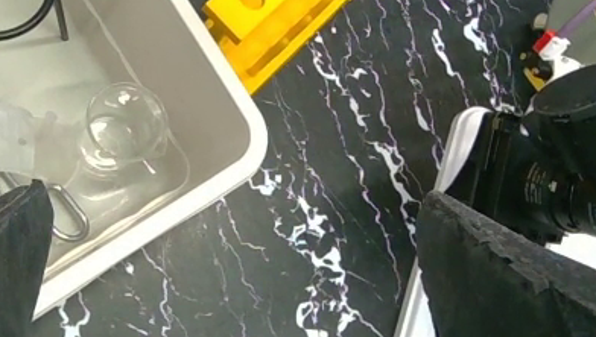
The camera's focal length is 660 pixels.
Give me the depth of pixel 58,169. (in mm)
roughly 480 mm
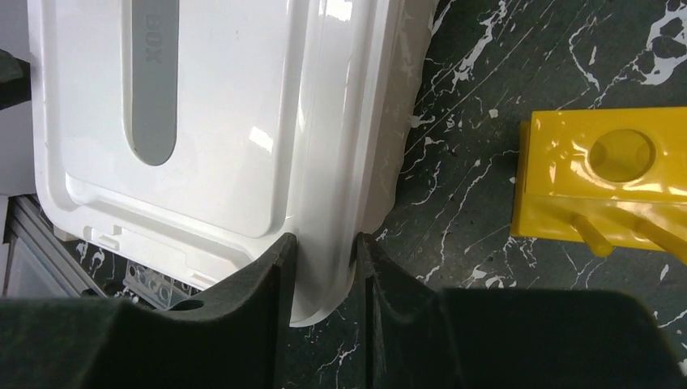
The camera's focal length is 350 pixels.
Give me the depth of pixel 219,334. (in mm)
roughly 56 mm
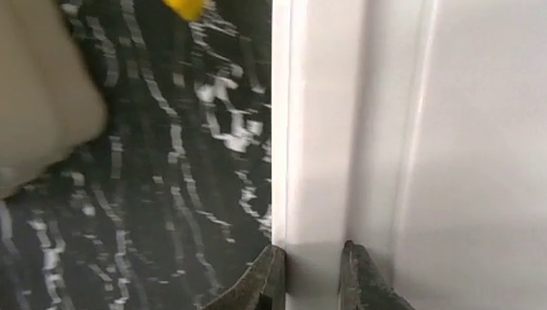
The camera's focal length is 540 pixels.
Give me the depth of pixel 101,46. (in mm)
roughly 336 mm
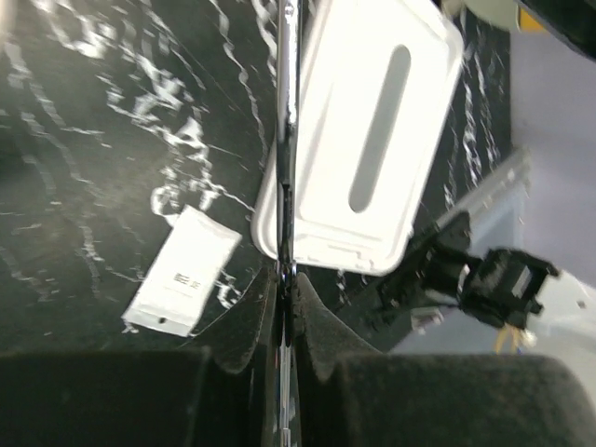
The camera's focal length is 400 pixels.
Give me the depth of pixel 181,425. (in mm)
roughly 31 mm
